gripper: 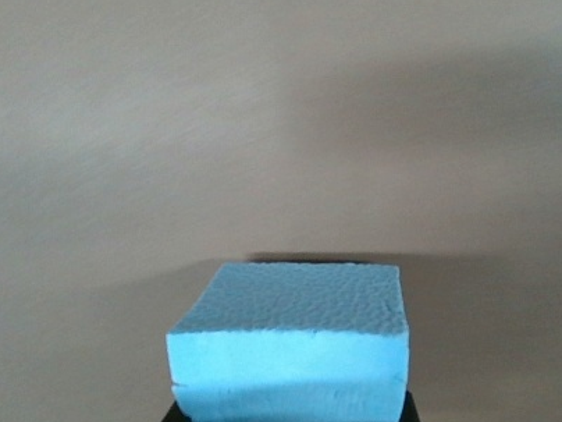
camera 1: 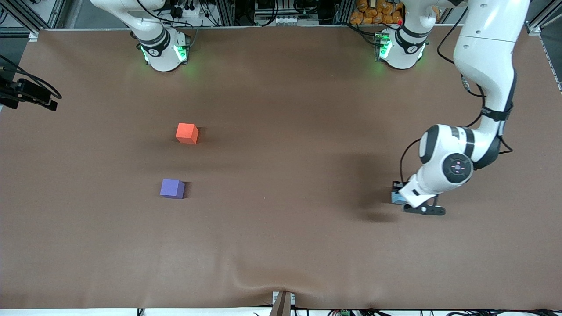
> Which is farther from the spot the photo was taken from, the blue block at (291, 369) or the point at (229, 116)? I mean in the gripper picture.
point at (229, 116)
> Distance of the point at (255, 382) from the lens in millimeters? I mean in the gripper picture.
127
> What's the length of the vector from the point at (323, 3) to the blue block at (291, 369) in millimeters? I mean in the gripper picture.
118
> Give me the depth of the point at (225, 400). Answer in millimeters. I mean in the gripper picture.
130
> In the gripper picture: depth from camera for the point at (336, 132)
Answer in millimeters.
185
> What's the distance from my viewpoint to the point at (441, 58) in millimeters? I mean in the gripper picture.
176
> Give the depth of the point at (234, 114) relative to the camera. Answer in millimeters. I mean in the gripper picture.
189
